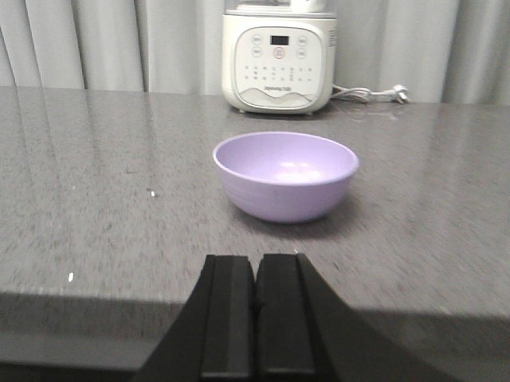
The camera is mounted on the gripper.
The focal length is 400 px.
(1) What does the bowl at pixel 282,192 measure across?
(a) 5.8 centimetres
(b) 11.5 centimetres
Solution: b
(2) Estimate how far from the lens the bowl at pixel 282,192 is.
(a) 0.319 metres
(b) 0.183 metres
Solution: a
